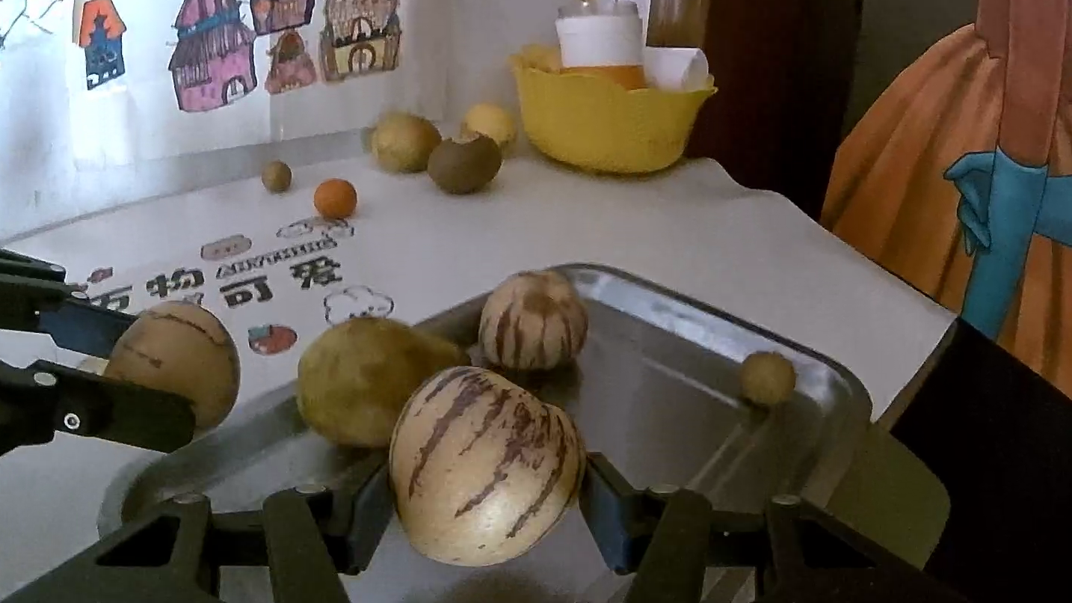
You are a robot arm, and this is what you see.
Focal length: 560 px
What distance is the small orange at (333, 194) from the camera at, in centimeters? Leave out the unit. 40.2
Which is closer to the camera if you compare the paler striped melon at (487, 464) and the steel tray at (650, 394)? paler striped melon
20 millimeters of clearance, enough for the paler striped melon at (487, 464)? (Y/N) N.
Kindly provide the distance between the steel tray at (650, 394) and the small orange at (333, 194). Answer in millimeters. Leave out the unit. 275
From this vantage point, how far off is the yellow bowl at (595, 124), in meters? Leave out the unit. 0.462
